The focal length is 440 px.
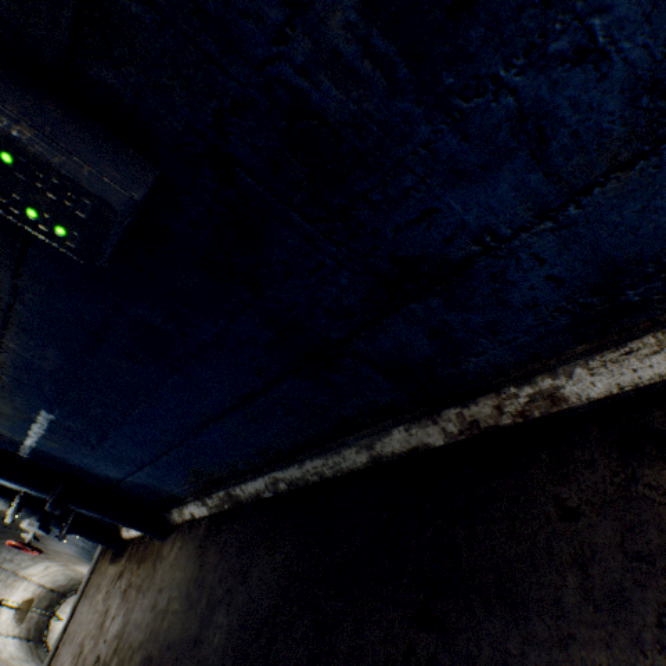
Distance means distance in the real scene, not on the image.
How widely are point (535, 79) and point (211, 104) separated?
63cm

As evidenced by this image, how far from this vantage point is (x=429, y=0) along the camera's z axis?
2.62 feet

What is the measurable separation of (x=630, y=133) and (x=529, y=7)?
30 centimetres

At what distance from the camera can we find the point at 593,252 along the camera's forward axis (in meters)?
1.10

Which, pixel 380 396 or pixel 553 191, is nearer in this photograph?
pixel 553 191

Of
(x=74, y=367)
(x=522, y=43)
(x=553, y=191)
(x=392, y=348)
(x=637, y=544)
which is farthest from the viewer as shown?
(x=74, y=367)

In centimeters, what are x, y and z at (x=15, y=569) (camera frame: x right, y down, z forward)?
(-530, 396, 672)

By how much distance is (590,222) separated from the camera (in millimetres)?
1042

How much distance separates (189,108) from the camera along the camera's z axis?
0.99 meters

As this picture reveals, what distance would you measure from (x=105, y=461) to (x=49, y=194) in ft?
7.80

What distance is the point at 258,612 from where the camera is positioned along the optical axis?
2025 millimetres

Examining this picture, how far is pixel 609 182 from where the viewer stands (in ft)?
3.19

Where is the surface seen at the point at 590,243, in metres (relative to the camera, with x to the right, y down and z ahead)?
(0.58, -0.20, 1.08)

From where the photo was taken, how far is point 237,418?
204 cm

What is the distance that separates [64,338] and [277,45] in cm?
147

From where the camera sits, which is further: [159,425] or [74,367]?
[159,425]

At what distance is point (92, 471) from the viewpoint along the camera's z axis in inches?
121

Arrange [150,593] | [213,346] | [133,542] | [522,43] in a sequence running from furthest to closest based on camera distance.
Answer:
[133,542] → [150,593] → [213,346] → [522,43]

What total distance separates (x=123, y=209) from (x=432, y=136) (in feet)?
2.30

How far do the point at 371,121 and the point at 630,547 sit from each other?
116 cm

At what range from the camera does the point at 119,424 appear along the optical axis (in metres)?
2.34

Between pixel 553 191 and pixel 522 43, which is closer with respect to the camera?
pixel 522 43

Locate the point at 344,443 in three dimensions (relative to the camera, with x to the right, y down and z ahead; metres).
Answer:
(0.04, 0.51, 1.99)
